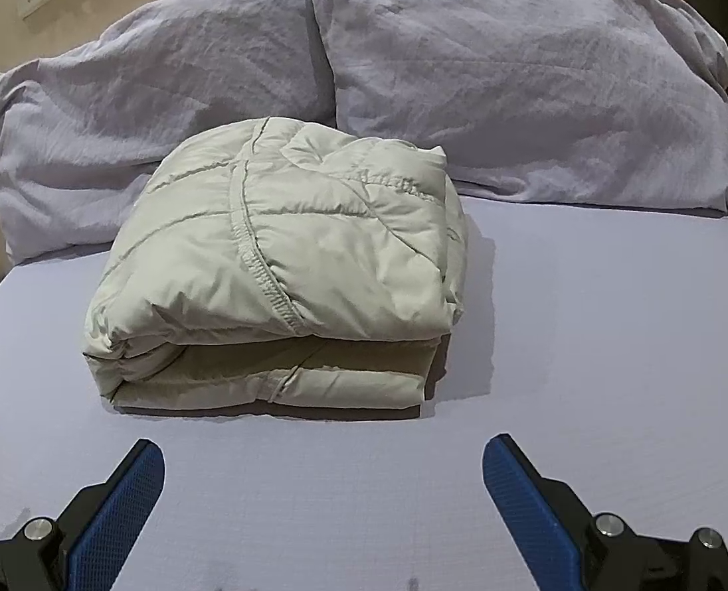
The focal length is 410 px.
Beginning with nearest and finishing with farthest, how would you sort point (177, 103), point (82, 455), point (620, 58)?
point (82, 455), point (620, 58), point (177, 103)

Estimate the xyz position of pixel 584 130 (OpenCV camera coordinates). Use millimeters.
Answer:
(247, -186, 382)

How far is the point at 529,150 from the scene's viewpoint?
413 millimetres

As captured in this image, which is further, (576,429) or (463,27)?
(463,27)

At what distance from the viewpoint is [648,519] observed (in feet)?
0.559

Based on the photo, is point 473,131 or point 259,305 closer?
point 259,305

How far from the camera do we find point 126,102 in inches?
16.46

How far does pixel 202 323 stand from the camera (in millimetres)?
223

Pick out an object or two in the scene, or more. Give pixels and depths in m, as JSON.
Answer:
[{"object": "thick stack mid-bed", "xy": [281, 272], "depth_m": 0.225}]

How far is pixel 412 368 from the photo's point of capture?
9.85 inches

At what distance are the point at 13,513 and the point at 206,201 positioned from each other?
0.301m

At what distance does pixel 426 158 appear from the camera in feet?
0.984

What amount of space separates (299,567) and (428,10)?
1.626 feet

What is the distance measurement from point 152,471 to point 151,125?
488 millimetres

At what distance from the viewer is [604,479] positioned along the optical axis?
0.198m

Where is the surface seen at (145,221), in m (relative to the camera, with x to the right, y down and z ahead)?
(-0.164, -0.060, 0.277)

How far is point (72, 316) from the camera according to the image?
0.392m

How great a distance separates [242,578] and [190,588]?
0.033 meters
